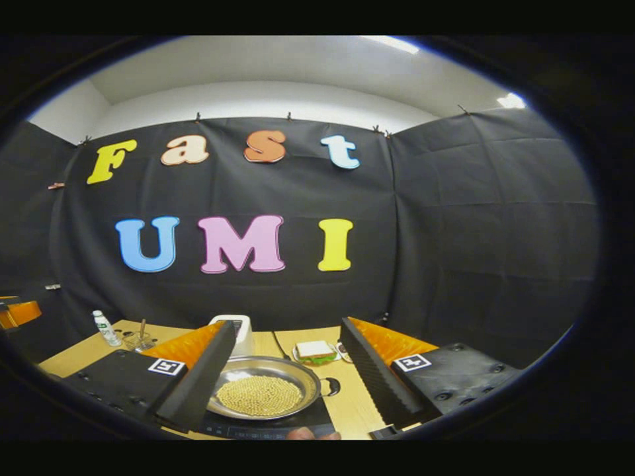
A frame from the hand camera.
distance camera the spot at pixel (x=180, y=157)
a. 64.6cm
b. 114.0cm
a
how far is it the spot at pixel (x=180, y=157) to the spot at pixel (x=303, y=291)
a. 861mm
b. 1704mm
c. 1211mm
a
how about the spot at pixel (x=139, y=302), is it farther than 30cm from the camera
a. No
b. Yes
b
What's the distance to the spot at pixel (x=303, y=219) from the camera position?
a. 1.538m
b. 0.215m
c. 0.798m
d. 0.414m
c
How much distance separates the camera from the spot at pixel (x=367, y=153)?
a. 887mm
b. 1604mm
a
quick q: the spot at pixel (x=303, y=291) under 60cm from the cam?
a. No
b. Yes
a
